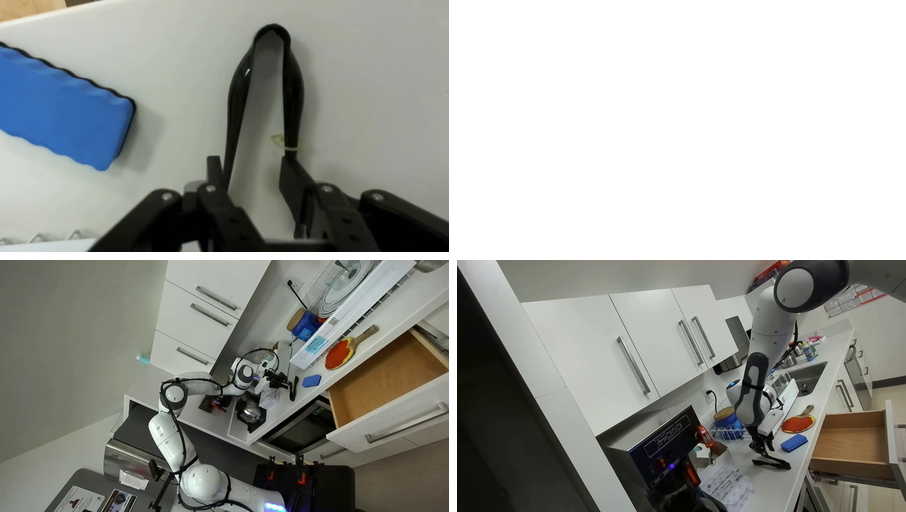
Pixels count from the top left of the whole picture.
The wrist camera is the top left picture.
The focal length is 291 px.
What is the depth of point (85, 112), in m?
0.189
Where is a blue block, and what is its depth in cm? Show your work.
Position in the image: (46, 103)
Opposite edges: (26, 139), (56, 67)
Size in pixels = sqrt((56 - 26)^2 + (139 - 67)^2) = 78 px
True size: about 5.3 cm
Distance = focal length * true size / size in pixels = 291 * 5.3 / 78 = 19.8 cm
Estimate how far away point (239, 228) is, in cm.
9.3
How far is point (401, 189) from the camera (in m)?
0.212
